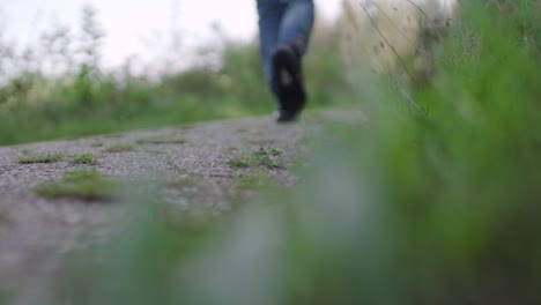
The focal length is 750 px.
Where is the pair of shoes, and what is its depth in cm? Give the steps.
Position in the image: (289, 83)
Edge pixels: (286, 45), (291, 120)
Apparent size = √((291 - 286)² + (120 - 45)²) = 75 px
True size ≈ 29.0 cm
Depth = focal length × true size / apparent size = 750 × 29.0 / 75 = 290.0 cm
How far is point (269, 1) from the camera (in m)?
3.019
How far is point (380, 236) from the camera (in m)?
1.171
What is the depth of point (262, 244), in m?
1.164
